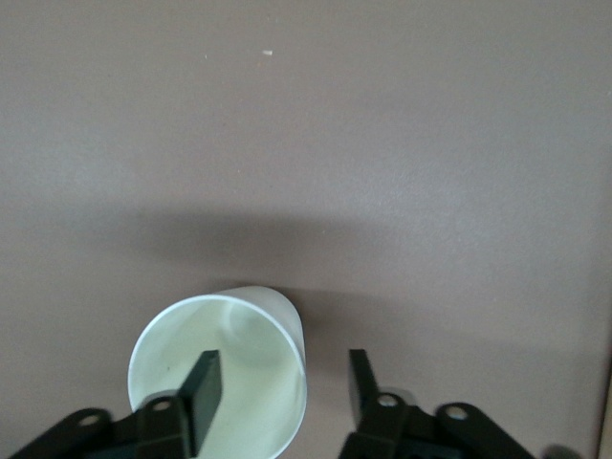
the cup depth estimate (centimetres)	23.0
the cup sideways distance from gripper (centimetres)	left: 2.6
